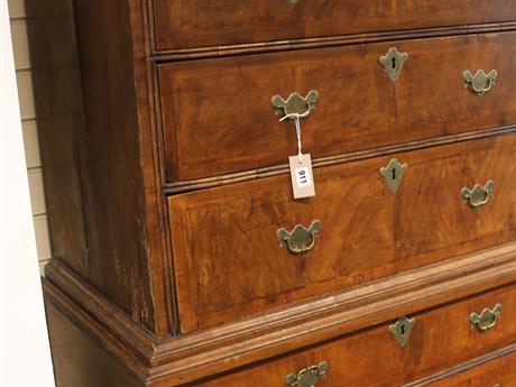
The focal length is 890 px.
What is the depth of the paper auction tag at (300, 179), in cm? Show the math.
Edge pixels: (299, 154), (304, 199)
Physical span ≈ 9.0 cm
Apparent span = √((304 − 299)² + (199 − 154)²) = 45 px
Depth = focal length × physical span ÷ apparent span = 890 × 9.0 ÷ 45 = 178.0 cm
